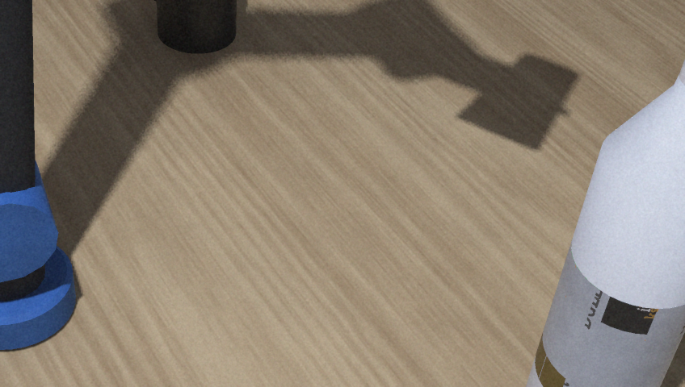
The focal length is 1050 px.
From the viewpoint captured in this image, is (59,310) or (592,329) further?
(59,310)

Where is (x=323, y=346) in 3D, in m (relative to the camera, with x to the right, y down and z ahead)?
(-0.015, 0.117, 0.803)

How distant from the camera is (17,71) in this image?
2.131ft

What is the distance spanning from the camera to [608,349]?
2.217ft

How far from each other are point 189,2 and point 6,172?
40.4cm

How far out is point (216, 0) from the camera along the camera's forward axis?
3.455ft

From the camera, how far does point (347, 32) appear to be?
1142 mm

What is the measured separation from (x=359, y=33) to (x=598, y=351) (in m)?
0.56

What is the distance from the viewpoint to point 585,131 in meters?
1.04

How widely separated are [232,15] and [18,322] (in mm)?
448

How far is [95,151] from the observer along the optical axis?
0.95 metres

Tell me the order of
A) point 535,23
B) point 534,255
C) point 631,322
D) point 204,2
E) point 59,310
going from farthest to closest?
point 535,23
point 204,2
point 534,255
point 59,310
point 631,322

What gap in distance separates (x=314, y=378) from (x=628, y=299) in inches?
9.78

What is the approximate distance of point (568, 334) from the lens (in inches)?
27.33

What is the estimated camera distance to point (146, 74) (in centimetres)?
105.2

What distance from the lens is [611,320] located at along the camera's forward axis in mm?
660

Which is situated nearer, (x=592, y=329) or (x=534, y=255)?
(x=592, y=329)

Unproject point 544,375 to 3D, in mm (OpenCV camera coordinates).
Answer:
(142, 128, 735)

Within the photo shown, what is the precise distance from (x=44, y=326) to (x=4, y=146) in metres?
0.16

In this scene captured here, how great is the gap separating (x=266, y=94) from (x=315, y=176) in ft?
0.43

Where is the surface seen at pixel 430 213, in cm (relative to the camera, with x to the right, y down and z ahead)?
(7.9, 1.8, 92.9)

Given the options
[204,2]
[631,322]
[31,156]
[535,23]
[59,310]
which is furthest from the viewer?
[535,23]

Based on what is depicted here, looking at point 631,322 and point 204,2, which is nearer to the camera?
point 631,322
